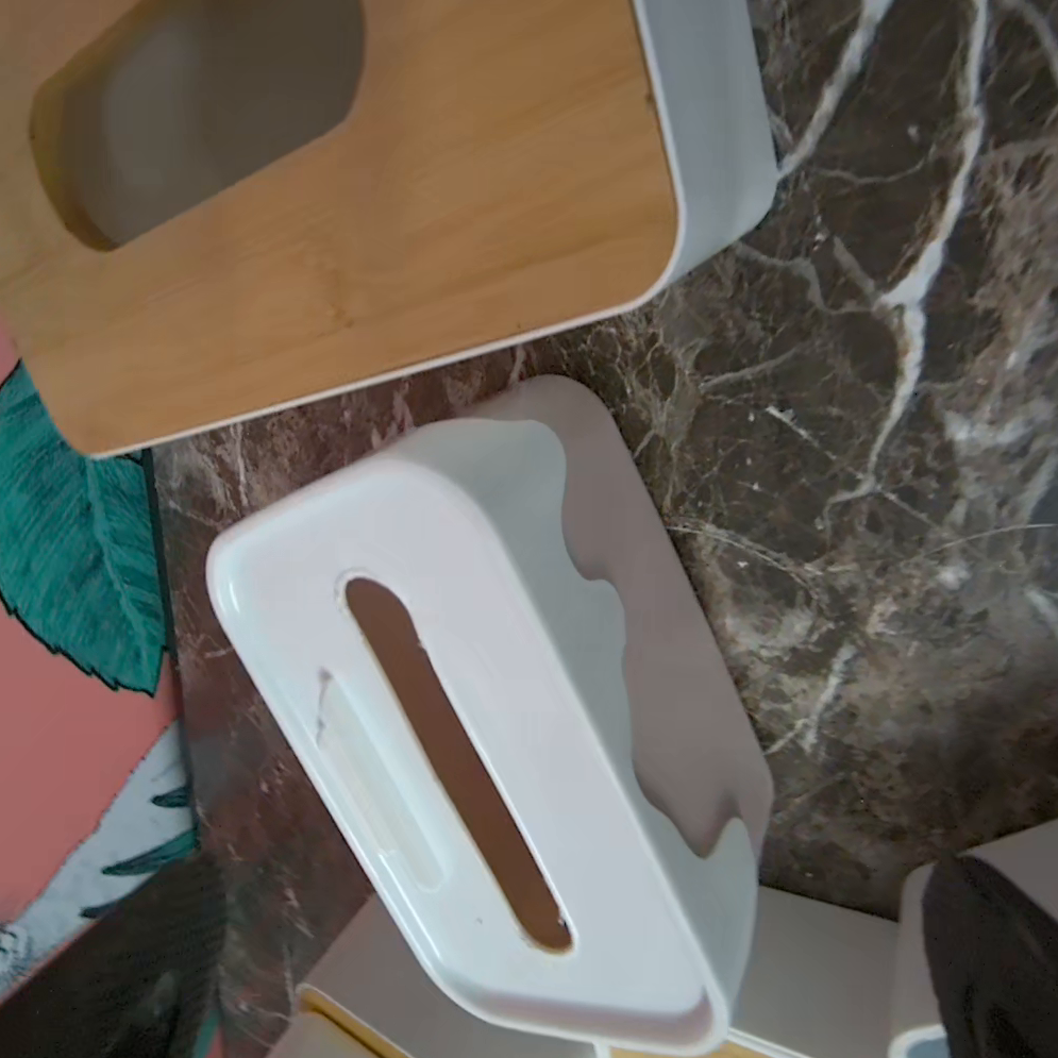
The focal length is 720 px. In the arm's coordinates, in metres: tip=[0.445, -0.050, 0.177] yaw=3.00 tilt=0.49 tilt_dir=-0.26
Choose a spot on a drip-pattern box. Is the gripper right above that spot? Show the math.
Drip-pattern box: at (491, 712)
Spot straight below the gripper: (807, 469)
Error right in the picture ≈ -0.062 m
Error up in the picture ≈ -0.049 m
Picture right, in the arm's axes = (cos(yaw), sin(yaw)) = (cos(3.00), sin(3.00)) = (-0.990, 0.141)
Picture up, in the arm's axes = (-sin(yaw), cos(yaw)) = (-0.141, -0.990)
Move = error right × picture right + error up × picture up = -0.062 × (-0.990, 0.141) + (-0.049) × (-0.141, -0.990) = (0.068, 0.040) m
New position = tip + move = (0.445, -0.050) + (0.068, 0.040) = (0.513, -0.010) m
Distance to move = √(0.068² + 0.040²) = 0.079 m
Lined up (within 0.02 m)? 0.079 ≥ 0.02, so no
